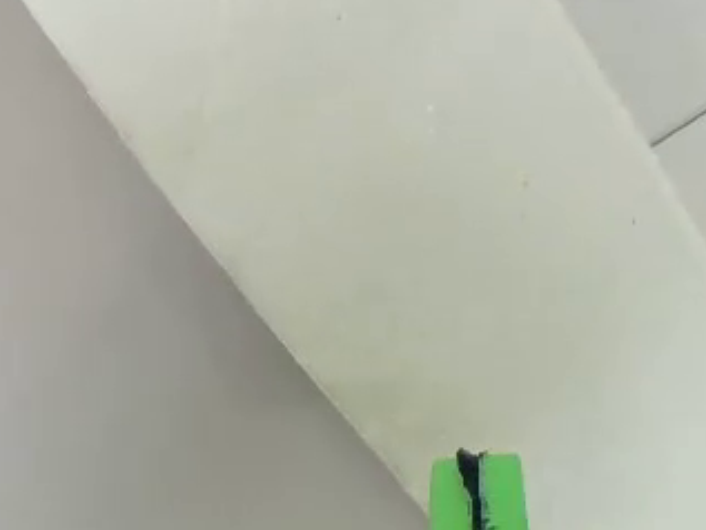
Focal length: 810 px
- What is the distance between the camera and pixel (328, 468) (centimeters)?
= 40.5
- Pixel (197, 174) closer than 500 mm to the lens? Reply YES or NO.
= YES
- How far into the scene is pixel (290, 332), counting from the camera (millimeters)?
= 215
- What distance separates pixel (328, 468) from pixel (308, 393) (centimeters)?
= 4.4
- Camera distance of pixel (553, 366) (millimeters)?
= 240
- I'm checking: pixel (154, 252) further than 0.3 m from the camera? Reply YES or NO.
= YES
